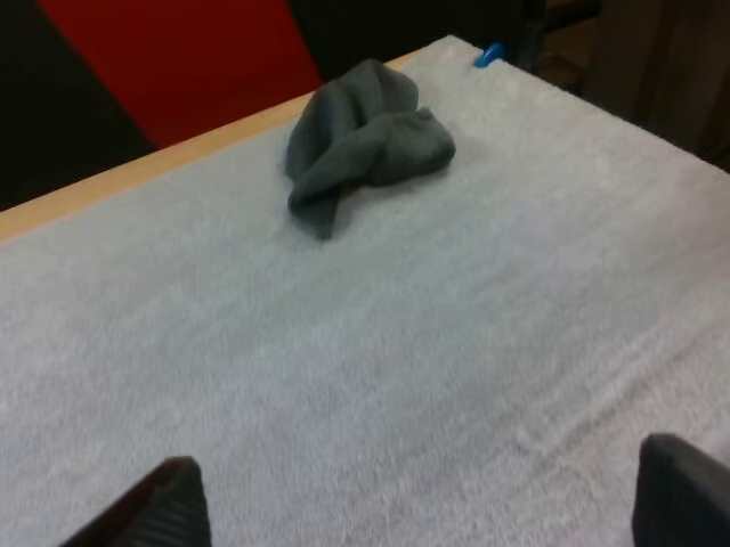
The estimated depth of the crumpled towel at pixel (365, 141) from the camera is 0.591 meters.
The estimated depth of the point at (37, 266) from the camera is 0.536 meters.
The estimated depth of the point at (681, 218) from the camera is 0.601 meters.
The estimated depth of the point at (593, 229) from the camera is 0.587 meters.
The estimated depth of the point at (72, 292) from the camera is 0.519 meters.
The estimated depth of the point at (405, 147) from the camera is 0.616 meters.
